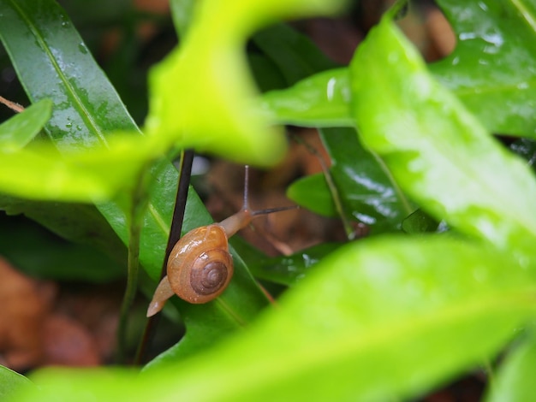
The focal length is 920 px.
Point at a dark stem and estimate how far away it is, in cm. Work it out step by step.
Pixel: (170, 242)
Edge pixels: (139, 363), (191, 150)
Size in pixels = sqrt((191 - 139)^2 + (363 - 150)^2) = 219 px
Actual size ≈ 3.9 cm
Distance from the camera = focal length * actual size / size in pixels = 920 * 3.9 / 219 = 16.4 cm
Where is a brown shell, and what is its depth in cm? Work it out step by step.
Pixel: (200, 264)
Edge pixels: (189, 301), (213, 224)
Size in pixels = sqrt((213 - 189)^2 + (301 - 224)^2) = 81 px
Actual size ≈ 1.5 cm
Distance from the camera = focal length * actual size / size in pixels = 920 * 1.5 / 81 = 17.0 cm
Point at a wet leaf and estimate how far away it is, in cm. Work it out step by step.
Pixel: (354, 185)
Edge pixels: (320, 133), (402, 218)
Size in pixels = sqrt((402 - 320)^2 + (218 - 133)^2) = 118 px
Actual size ≈ 2.6 cm
Distance from the camera = focal length * actual size / size in pixels = 920 * 2.6 / 118 = 20.3 cm
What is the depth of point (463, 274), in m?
0.119
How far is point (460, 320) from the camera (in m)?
0.116
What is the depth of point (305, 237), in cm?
26.9
